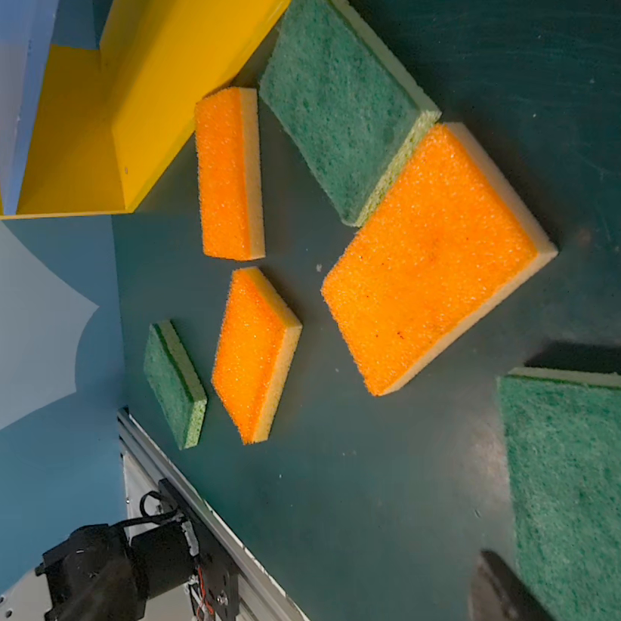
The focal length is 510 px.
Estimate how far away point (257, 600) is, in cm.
46.6
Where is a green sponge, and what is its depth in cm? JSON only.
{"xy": [356, 113], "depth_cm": 25.5}
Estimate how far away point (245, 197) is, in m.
0.371
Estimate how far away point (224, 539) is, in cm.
51.6
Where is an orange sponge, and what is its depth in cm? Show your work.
Pixel: (451, 242)
Endpoints: (375, 210), (472, 323)
Span in pixels = sqrt((472 - 375)^2 + (323 - 210)^2) = 149 px
Physical span ≈ 6.9 cm
Depth = focal length * physical span / span in pixels = 510 * 6.9 / 149 = 23.6 cm
